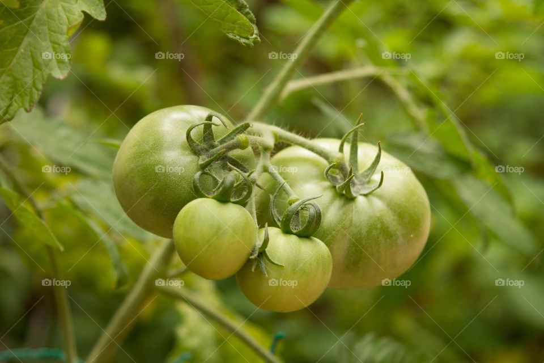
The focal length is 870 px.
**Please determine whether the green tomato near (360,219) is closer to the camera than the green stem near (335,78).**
yes

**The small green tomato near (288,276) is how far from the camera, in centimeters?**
31 cm or so.

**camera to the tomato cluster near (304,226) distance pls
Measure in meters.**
Approximately 0.31 m.

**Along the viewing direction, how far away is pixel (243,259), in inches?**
Pixel (243,259) sits about 12 in away.

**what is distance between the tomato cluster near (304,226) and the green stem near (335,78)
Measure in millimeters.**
Looks like 168 mm.

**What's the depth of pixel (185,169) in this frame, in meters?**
Pixel (185,169) sits about 0.32 m away.

